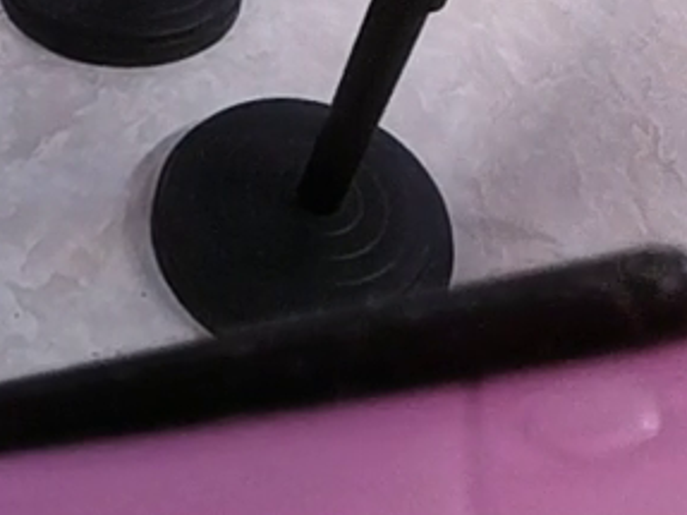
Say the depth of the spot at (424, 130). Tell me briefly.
The spot at (424, 130) has a depth from the camera of 364 millimetres.
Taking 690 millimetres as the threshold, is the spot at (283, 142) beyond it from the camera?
no
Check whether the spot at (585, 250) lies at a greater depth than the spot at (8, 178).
yes
